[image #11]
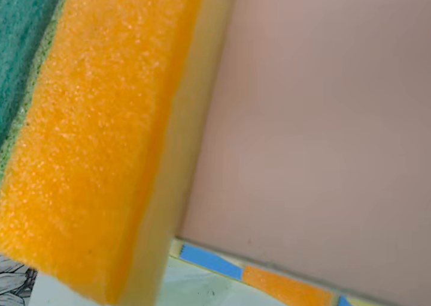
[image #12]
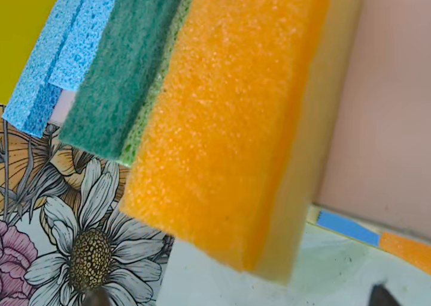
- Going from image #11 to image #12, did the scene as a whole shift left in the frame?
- No
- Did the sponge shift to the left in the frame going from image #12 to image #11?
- Yes
